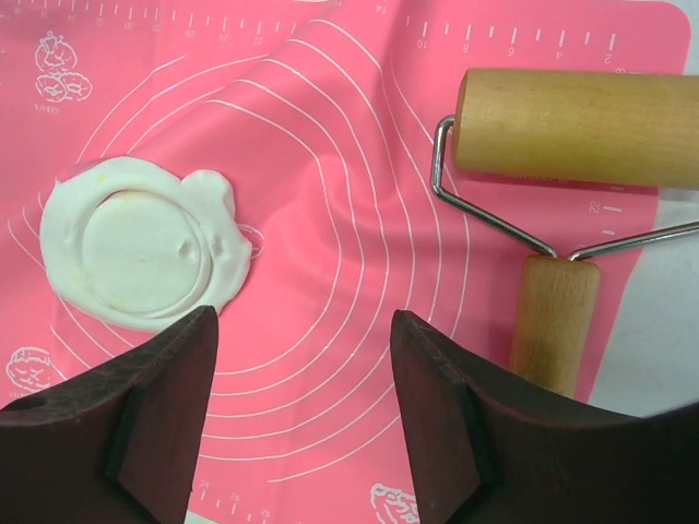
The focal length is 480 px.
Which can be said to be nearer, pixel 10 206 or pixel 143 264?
pixel 143 264

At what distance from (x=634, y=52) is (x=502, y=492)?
20.3 centimetres

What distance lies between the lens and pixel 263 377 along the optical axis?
9.66 inches

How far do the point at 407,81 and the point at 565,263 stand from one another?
105mm

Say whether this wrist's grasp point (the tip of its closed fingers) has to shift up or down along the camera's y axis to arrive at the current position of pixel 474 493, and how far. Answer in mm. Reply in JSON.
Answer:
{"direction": "down", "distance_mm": 19}

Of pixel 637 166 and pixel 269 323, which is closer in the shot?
pixel 637 166

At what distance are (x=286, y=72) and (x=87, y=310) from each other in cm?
15.5

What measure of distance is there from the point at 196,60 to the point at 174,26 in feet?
0.07

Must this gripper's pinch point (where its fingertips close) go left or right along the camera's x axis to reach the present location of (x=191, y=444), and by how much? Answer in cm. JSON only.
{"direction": "left", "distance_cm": 2.5}

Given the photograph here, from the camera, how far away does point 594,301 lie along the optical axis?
19.1cm

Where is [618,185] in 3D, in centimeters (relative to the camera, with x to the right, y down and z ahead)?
(11.1, -3.2, 20.5)

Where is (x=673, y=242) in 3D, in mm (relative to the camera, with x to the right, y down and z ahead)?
(133, -8, 205)

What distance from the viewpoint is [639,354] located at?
210 mm

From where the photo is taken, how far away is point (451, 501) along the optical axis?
3.46 inches

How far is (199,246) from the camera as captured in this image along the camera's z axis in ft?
0.72

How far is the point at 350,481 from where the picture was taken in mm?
241

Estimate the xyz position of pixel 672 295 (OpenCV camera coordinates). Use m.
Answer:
(0.134, 0.014, 0.206)

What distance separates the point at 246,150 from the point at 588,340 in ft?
0.57

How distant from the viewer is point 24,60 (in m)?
0.26

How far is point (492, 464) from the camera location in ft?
0.23

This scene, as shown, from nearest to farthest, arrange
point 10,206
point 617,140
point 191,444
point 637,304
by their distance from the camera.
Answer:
point 191,444
point 617,140
point 637,304
point 10,206

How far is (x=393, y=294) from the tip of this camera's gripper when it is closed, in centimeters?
8.7

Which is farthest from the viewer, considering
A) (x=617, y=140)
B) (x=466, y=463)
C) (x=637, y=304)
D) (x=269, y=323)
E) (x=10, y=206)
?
(x=10, y=206)

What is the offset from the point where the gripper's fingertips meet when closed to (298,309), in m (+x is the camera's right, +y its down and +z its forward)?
(-0.011, 0.006, 0.090)

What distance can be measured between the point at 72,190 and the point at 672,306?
0.27 metres

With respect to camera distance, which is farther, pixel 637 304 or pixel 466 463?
pixel 637 304

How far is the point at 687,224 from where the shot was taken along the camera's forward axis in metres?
0.20
